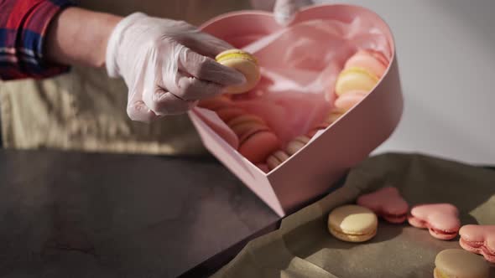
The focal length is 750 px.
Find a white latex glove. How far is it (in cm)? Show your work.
Position in the image: (166, 64)
Endpoints: (107, 51), (243, 81)
Size in the image = sqrt((243 - 107)^2 + (81 - 51)^2) = 139 px
Real size: about 13.6 cm
Distance = focal length * real size / size in the image = 750 * 13.6 / 139 = 73.4 cm
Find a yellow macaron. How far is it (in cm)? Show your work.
Position in the image: (352, 223)
Endpoints: (328, 221), (377, 225)
Size in the image = sqrt((377 - 328)^2 + (225 - 221)^2) = 49 px
Real size: about 4.8 cm
Distance = focal length * real size / size in the image = 750 * 4.8 / 49 = 73.5 cm
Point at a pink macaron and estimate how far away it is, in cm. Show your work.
Position in the image: (436, 219)
Endpoints: (410, 213), (460, 226)
Size in the image = sqrt((460 - 410)^2 + (226 - 213)^2) = 52 px
Real size: about 5.1 cm
Distance = focal length * real size / size in the image = 750 * 5.1 / 52 = 73.6 cm
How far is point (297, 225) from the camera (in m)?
0.726
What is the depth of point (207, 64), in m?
0.690
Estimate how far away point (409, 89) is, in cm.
102.0
